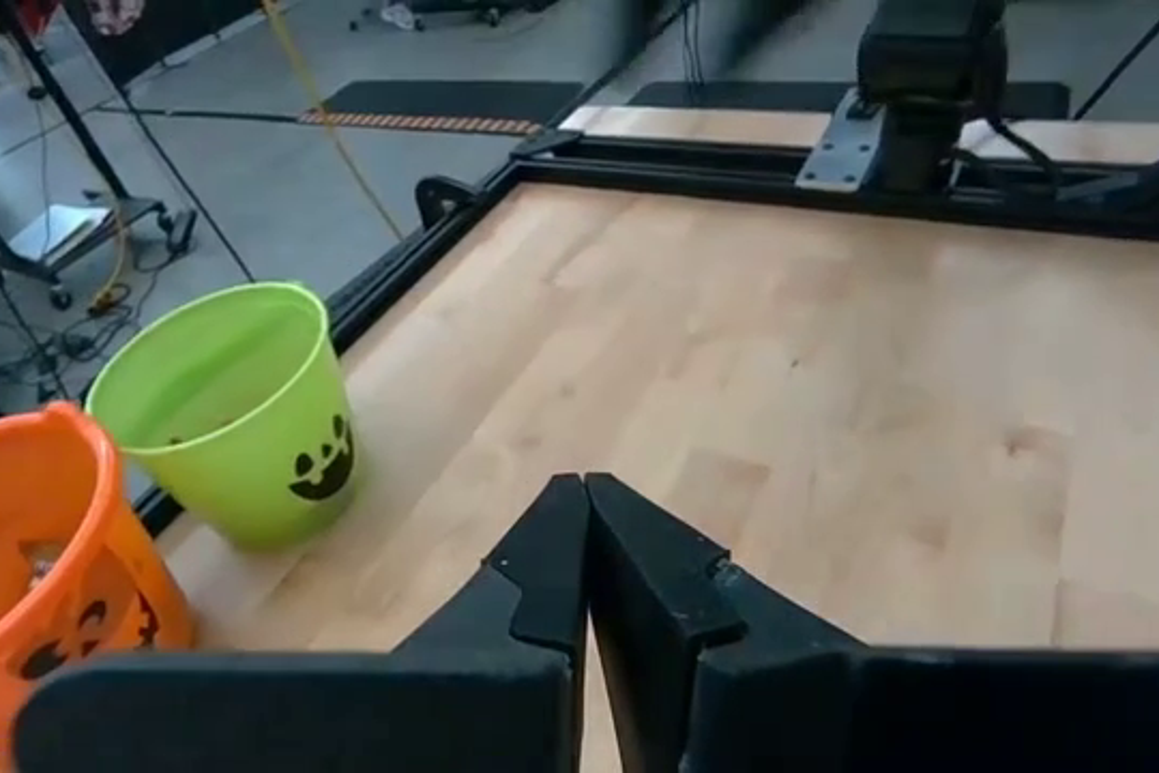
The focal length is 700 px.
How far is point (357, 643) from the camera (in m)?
0.381
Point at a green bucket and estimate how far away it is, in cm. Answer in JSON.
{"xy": [219, 406], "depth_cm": 47.5}
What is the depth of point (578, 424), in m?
0.467
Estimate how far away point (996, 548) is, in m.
0.344
